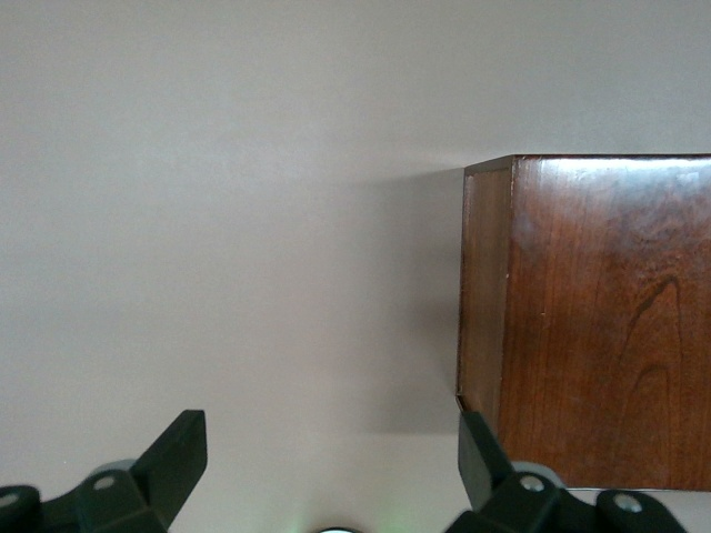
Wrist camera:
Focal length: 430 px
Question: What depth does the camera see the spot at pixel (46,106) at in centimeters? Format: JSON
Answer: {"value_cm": 60}

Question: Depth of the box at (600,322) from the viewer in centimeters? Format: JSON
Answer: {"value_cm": 42}

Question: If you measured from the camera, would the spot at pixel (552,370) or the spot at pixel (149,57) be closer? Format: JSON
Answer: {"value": "spot at pixel (552,370)"}

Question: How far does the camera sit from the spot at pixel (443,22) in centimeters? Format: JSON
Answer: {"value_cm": 57}

